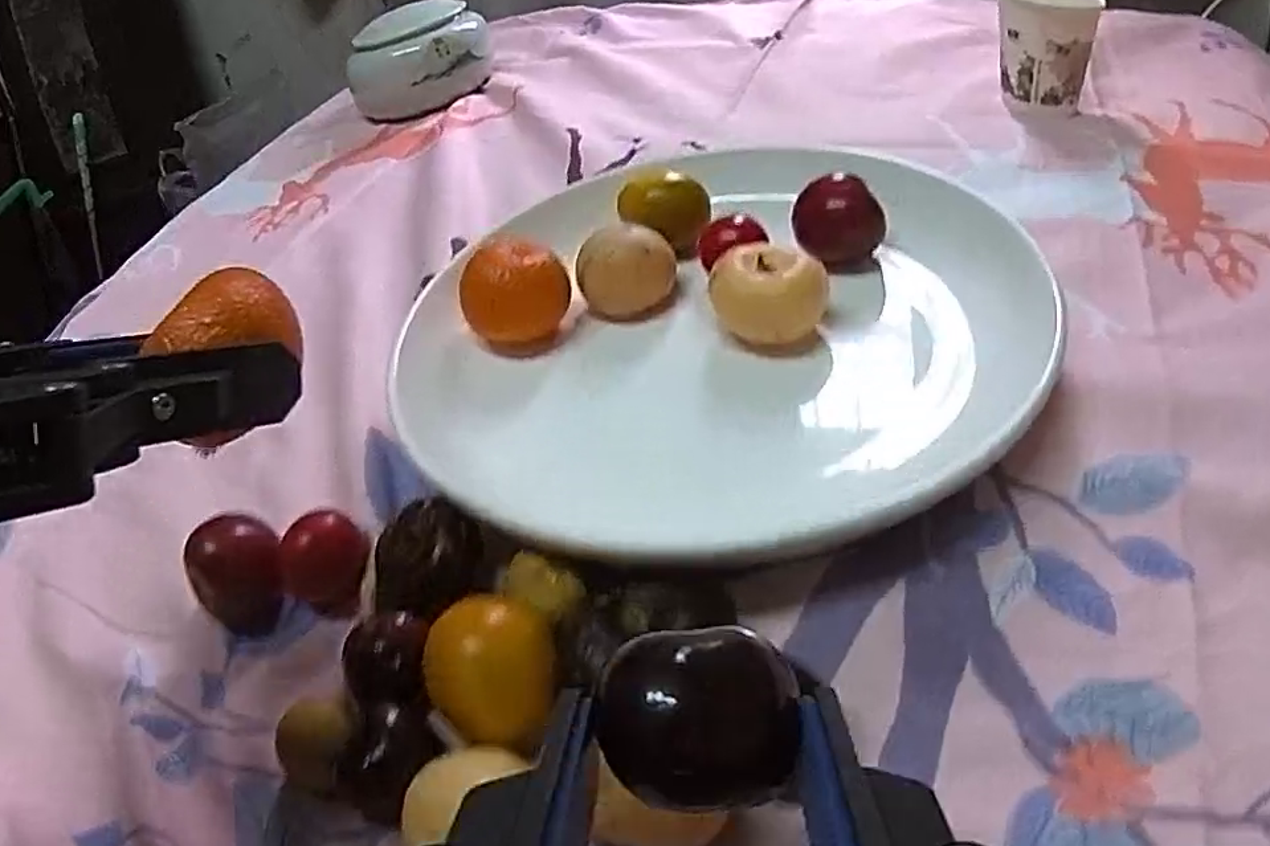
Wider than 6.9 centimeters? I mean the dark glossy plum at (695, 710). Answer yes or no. no
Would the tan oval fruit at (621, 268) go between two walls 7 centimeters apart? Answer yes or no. yes
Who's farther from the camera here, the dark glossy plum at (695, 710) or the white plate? the white plate
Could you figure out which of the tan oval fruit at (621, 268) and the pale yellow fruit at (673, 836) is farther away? the tan oval fruit
